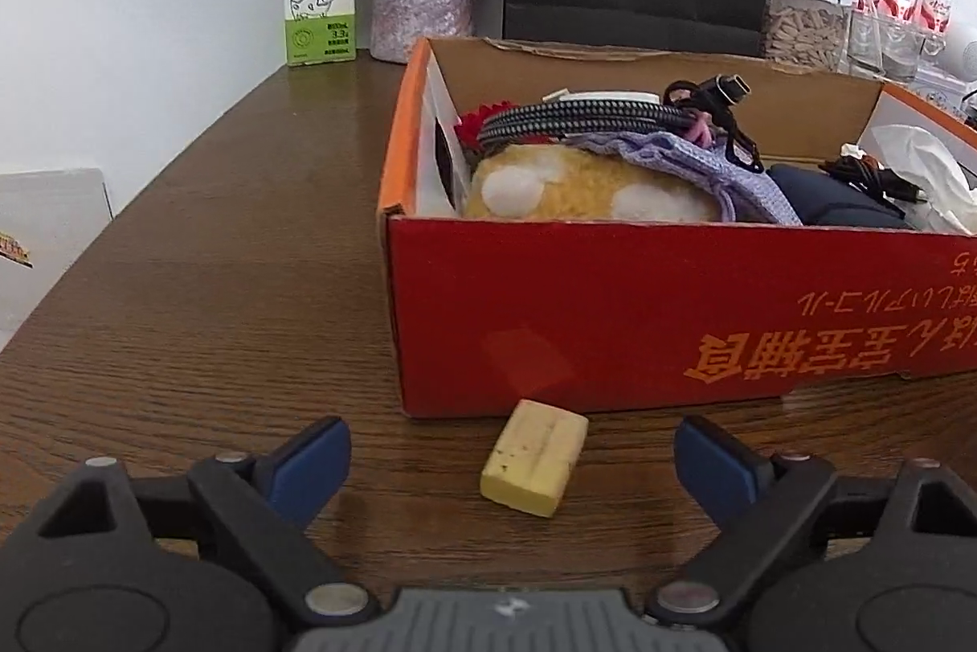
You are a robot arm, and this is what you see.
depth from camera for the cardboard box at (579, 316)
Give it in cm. Around 16.0 centimeters
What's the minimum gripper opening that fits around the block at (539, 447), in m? Around 0.022 meters
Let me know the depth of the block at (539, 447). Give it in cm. Around 16.1 centimeters
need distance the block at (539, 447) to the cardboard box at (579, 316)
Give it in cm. Around 3.8 centimeters
